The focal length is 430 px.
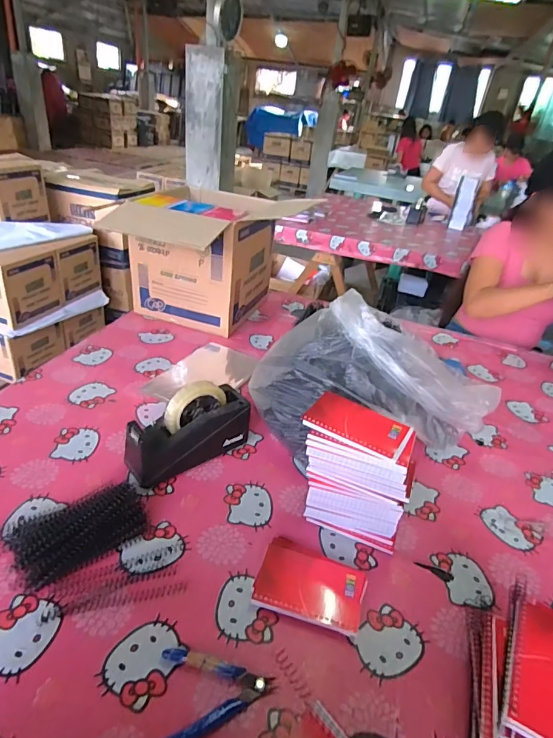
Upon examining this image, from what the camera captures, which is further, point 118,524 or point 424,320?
point 424,320

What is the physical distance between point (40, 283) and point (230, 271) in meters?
1.52

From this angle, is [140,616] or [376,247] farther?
[376,247]

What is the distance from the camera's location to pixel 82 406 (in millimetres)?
841

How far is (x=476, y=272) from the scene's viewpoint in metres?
1.31

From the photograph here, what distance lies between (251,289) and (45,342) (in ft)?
5.17

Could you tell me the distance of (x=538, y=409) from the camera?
3.328 ft

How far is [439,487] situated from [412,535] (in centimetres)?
13.2

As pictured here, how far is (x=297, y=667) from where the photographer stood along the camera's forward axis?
19.08 inches

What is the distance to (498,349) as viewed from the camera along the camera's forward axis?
4.131ft

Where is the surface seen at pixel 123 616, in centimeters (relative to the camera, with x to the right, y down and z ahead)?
(-18.4, 29.7, 51.3)

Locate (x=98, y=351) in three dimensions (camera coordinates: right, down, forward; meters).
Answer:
(-0.425, -0.041, 1.019)

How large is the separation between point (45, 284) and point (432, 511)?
2.13 metres

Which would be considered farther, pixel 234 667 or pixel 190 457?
pixel 190 457

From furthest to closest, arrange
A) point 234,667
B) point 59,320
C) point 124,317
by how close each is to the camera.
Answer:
point 59,320 > point 124,317 > point 234,667

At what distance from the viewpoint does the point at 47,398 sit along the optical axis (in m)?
0.85

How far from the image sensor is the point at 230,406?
2.402 feet

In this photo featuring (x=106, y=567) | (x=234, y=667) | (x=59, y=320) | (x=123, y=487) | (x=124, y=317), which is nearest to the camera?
(x=234, y=667)

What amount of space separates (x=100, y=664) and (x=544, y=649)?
0.47 metres

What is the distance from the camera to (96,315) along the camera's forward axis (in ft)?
8.69

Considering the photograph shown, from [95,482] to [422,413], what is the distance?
0.57m

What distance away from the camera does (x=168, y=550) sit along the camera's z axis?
592mm

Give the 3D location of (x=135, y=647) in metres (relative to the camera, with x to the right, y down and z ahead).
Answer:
(-0.160, 0.316, 0.484)
